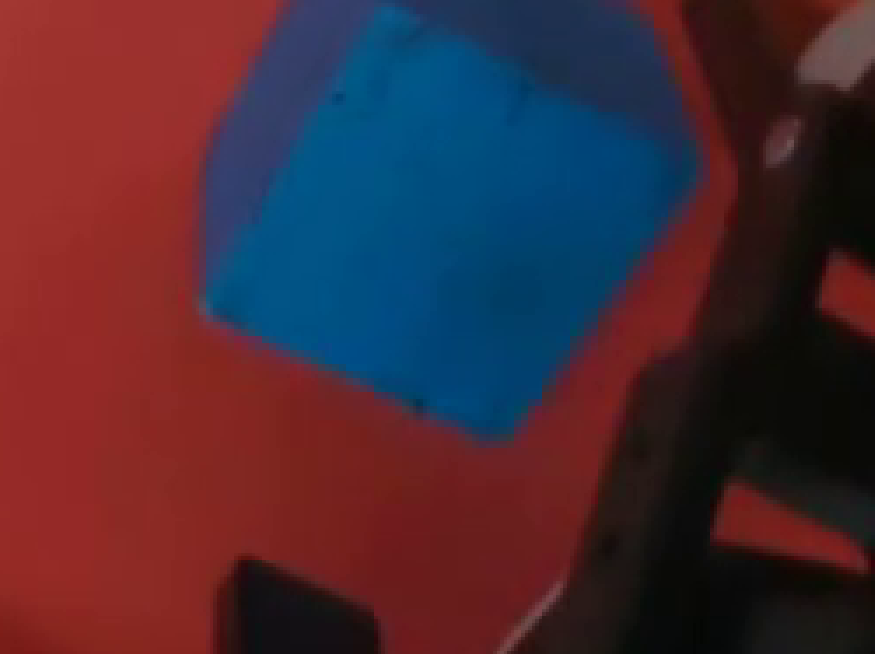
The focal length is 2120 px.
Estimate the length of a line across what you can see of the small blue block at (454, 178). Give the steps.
Physical span: about 6.2 cm
Endpoints: (253, 71), (627, 271)
Span in the image = sqrt((627 - 253)^2 + (271 - 71)^2) = 424 px
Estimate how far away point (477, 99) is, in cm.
26.8
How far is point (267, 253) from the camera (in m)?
0.282
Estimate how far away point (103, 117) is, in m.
0.323
